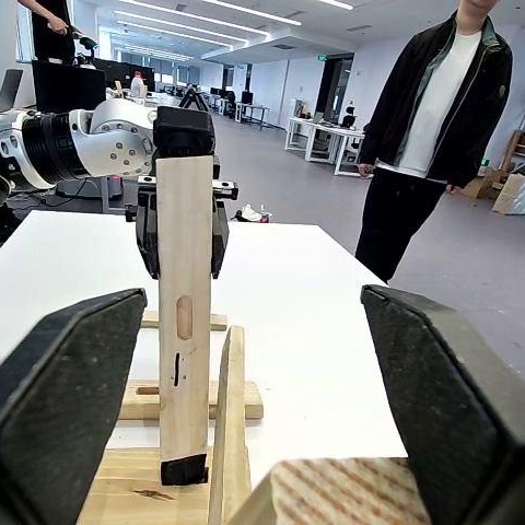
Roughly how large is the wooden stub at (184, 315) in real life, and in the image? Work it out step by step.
True span ≈ 23.7 cm
Opposite edges: (184, 158), (184, 483)
Span in the image = 483 − 158 = 325 px
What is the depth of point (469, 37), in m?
1.052
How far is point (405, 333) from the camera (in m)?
0.074
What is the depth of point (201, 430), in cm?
25.1
